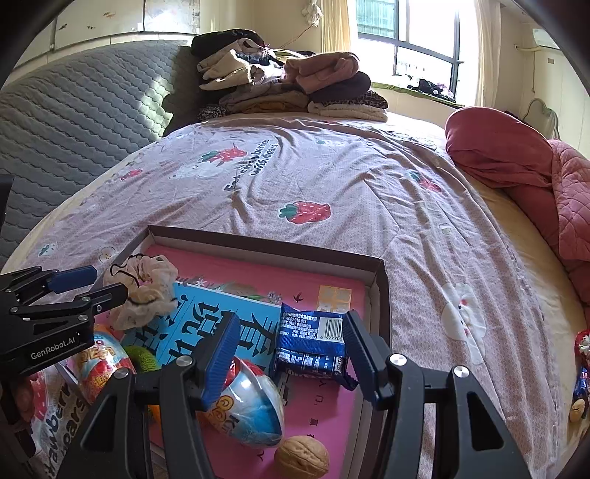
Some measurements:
(1) Tell me the distance from the viewpoint to the box seen at <257, 245>.
Solution: Roughly 0.240 metres.
(2) Give the 3D distance separating the surface at <187, 154> and the box seen at <257, 245>.
Solution: approx 0.436 metres
(3) What's the length of the vector from the blue capsule egg seen at <247, 402> to the blue snack packet seen at <313, 343>?
Solution: Around 0.067 metres.
